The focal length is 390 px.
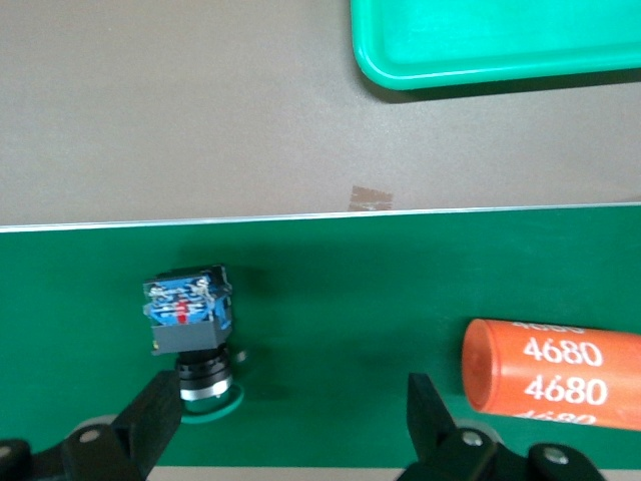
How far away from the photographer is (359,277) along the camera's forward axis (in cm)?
21.1

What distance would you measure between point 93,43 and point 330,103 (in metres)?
0.175

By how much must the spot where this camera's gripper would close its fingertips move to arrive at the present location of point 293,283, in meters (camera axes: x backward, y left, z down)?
(-0.049, 0.005, -0.037)

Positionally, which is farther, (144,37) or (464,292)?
(144,37)

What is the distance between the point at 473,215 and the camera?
20.3 cm

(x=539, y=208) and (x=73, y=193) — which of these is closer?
(x=539, y=208)

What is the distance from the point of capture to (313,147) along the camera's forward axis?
0.274 meters

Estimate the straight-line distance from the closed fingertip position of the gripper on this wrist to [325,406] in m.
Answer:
0.068

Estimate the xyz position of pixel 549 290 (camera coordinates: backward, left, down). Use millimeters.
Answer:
(-205, -121, 26)

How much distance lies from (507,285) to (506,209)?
1.58 inches

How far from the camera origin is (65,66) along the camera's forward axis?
0.911 ft

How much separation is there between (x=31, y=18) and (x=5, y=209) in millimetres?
141

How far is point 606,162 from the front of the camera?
26.2 centimetres

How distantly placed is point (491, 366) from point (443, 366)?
0.038 meters

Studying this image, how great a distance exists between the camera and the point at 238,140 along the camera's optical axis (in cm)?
27.7

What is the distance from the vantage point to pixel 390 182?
27.4 cm

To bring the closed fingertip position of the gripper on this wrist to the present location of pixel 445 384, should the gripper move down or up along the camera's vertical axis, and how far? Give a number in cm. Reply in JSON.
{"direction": "down", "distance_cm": 2.0}

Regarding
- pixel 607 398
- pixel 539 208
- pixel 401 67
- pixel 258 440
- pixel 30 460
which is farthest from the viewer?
pixel 401 67

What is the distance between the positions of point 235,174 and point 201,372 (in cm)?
14.4

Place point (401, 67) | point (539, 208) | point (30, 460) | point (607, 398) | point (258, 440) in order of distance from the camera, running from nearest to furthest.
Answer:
point (30, 460) → point (607, 398) → point (539, 208) → point (258, 440) → point (401, 67)

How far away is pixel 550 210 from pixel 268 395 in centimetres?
18.4

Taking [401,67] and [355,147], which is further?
[355,147]

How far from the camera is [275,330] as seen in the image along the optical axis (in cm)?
21.7

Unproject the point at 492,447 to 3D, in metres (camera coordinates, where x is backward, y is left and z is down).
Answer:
(-0.101, -0.044, 0.054)

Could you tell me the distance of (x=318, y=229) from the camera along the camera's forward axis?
20.8cm

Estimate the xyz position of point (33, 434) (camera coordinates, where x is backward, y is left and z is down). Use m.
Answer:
(-0.235, 0.177, 0.117)

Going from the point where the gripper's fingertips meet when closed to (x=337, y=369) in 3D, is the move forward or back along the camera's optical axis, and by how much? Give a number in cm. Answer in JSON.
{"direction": "forward", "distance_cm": 5.4}
